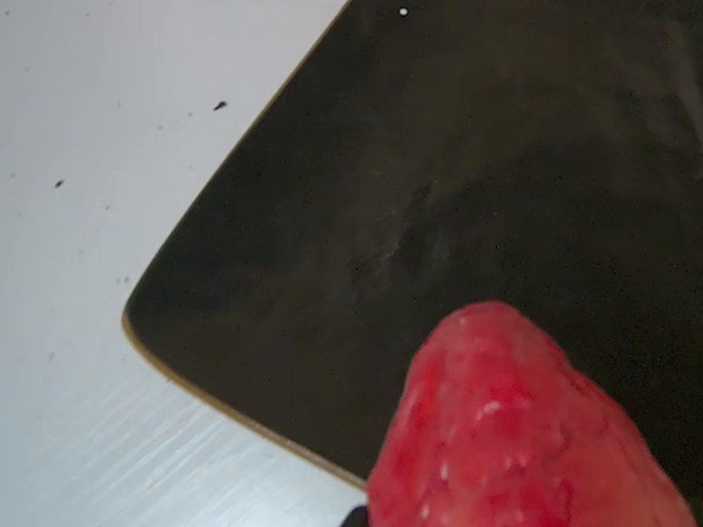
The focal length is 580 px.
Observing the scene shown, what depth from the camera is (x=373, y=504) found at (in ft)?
0.282

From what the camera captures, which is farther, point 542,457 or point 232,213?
point 232,213

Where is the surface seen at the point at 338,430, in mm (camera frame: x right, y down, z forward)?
(-1, 42, 170)

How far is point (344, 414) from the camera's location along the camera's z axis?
0.565ft

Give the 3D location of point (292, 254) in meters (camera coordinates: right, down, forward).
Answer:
(-0.016, -0.003, 0.196)

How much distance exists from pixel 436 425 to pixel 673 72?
0.161 meters

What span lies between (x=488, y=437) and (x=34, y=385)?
193 mm

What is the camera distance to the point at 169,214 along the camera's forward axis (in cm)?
23.8

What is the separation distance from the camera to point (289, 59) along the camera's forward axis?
0.249m

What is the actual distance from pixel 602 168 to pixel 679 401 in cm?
7.2

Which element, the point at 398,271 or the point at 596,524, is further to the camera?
the point at 398,271

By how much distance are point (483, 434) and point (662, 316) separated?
10.6 centimetres

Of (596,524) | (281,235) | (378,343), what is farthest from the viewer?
(281,235)

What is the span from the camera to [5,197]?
26.3cm

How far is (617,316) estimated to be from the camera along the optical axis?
15.7 cm

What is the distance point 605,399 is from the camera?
79 mm

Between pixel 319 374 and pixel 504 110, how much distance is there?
0.100m

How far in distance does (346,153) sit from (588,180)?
8.2 cm

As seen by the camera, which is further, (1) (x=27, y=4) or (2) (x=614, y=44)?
(1) (x=27, y=4)

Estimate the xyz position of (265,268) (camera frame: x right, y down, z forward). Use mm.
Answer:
(-24, 1, 196)

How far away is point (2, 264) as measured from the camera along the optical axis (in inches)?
9.91

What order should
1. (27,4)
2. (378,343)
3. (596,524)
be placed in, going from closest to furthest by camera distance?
1. (596,524)
2. (378,343)
3. (27,4)

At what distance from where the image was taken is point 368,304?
18.4 centimetres
